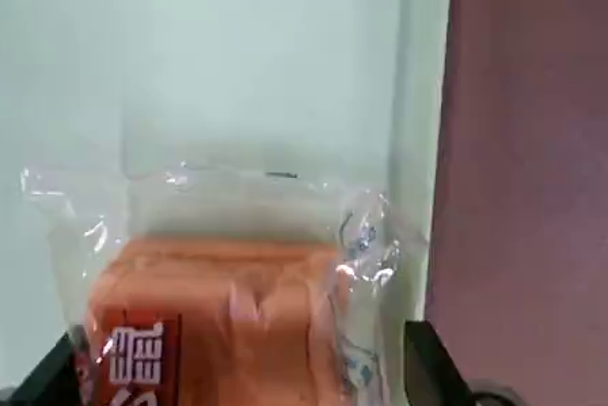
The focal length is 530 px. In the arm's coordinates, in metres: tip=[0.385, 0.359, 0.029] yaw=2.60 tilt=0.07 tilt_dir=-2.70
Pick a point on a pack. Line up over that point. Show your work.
Pack: pixel (230, 344)
Spot straight below the gripper: (256, 326)
Error right in the image ≈ -0.006 m
Error up in the image ≈ 0.006 m, after correcting for the viewing angle (in raw pixels, the point is below the landing spot)
Image right, in the arm's axes = (cos(yaw), sin(yaw)) = (cos(2.60), sin(2.60)) = (-0.857, 0.516)
Image up, in the arm's axes = (-sin(yaw), cos(yaw)) = (-0.516, -0.857)
Move = error right × image right + error up × image up = -0.006 × (-0.857, 0.516) + 0.006 × (-0.516, -0.857) = (0.002, -0.008) m
Target = tip + move = (0.385, 0.359) + (0.002, -0.008) = (0.387, 0.351) m
Length of the move = √(0.002² + (-0.008)²) = 0.008 m
Lined up before moving (within 0.02 m)? 0.008 < 0.02, so yes
